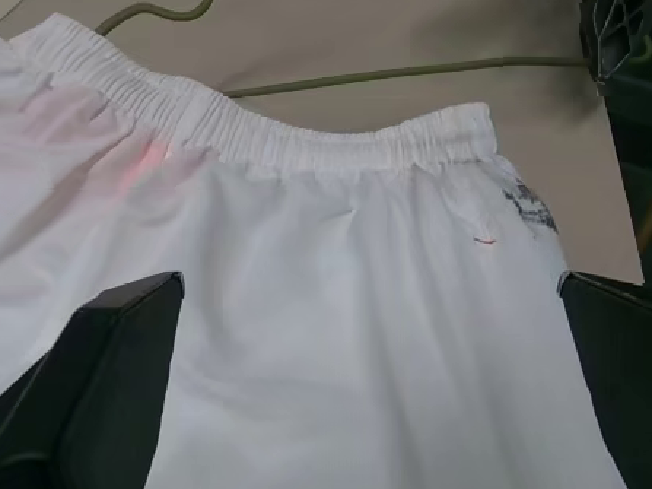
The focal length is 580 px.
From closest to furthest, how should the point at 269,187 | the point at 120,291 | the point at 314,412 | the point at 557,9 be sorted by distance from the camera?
the point at 120,291, the point at 314,412, the point at 269,187, the point at 557,9

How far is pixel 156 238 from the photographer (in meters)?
0.246

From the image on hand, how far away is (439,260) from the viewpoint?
0.753ft

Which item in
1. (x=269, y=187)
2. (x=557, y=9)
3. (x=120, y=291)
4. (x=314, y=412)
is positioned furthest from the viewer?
(x=557, y=9)

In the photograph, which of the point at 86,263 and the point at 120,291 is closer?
the point at 120,291

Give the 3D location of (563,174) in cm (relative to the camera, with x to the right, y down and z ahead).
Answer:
(11.4, -3.4, 27.8)

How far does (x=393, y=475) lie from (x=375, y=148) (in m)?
0.158

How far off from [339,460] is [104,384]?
0.126 m

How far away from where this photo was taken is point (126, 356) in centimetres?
7.5

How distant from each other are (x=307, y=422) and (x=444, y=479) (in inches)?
1.84

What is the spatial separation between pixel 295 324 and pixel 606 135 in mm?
196

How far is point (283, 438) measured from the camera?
18.4 cm

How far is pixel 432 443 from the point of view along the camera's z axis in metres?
0.181

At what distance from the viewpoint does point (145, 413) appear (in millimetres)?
83

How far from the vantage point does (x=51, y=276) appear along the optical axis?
233 mm

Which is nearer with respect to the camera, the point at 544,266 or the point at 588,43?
the point at 544,266

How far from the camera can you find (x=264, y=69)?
1.113 feet

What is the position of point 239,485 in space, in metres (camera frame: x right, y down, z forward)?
(-0.027, 0.074, 0.174)

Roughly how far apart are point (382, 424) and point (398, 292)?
0.054m

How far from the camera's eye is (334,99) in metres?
0.318

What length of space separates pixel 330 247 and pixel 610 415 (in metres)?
0.161

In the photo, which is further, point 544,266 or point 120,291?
point 544,266

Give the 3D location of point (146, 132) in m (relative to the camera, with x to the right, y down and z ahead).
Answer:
(-0.091, -0.057, 0.292)
